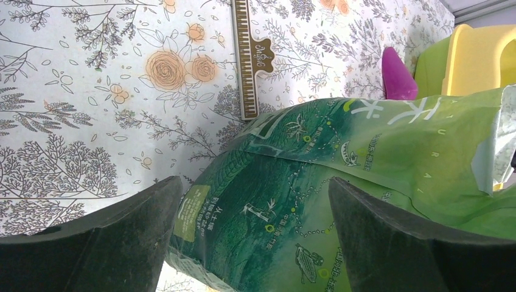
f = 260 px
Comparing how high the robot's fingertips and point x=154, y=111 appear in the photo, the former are lower.
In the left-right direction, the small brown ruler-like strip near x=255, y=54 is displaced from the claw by 0.3 cm left.
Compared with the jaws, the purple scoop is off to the right.
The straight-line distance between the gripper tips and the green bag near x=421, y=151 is 9.5 cm.
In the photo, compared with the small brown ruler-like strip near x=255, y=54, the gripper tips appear lower.
